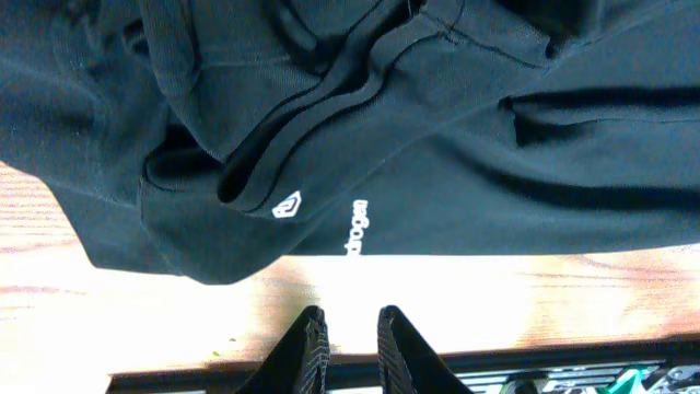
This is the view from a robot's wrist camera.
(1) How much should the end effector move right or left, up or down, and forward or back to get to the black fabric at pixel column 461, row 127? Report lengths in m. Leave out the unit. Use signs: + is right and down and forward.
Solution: [0.060, -0.021, 0.122]
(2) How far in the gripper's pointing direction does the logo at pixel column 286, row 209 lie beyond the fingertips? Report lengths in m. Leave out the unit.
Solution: 0.101
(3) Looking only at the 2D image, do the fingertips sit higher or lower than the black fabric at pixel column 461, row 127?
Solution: lower
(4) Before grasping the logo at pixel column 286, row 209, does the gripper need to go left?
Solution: yes
